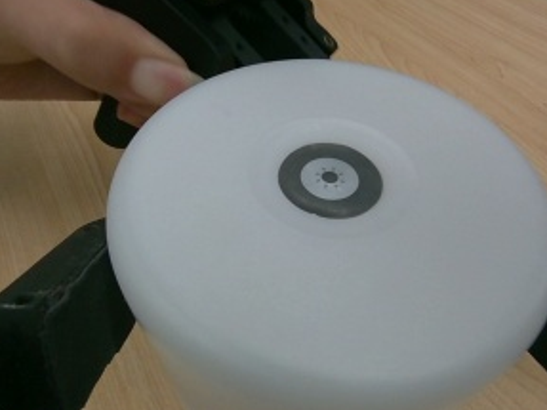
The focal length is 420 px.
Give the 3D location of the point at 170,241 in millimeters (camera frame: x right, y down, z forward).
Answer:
(-16, 6, 63)

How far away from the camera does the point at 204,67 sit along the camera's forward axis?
5.01 inches

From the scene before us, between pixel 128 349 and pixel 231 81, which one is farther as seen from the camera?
pixel 128 349

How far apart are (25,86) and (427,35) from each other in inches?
12.36

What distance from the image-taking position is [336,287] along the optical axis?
0.059 meters

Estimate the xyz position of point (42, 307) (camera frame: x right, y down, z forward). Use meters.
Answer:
(-0.034, 0.015, 0.061)

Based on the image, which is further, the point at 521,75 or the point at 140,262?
the point at 521,75

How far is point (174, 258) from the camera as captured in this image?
0.062 meters

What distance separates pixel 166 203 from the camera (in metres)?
0.068

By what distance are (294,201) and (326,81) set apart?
0.033 metres

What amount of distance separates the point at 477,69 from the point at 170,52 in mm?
283

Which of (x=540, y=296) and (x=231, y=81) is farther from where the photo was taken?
(x=231, y=81)

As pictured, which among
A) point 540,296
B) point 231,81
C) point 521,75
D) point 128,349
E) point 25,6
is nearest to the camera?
point 540,296

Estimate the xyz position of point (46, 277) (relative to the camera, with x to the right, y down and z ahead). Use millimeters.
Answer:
(-37, 12, 67)

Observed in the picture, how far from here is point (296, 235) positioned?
2.52 inches

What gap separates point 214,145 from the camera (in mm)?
76

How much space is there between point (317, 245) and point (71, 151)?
237 millimetres

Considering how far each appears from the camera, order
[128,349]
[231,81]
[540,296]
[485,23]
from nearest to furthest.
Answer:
1. [540,296]
2. [231,81]
3. [128,349]
4. [485,23]

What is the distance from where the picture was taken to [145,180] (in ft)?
0.232

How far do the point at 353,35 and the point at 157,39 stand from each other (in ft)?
0.881

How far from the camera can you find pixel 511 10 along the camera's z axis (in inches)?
15.38

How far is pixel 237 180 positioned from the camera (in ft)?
0.232

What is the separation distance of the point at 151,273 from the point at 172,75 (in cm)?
8.1
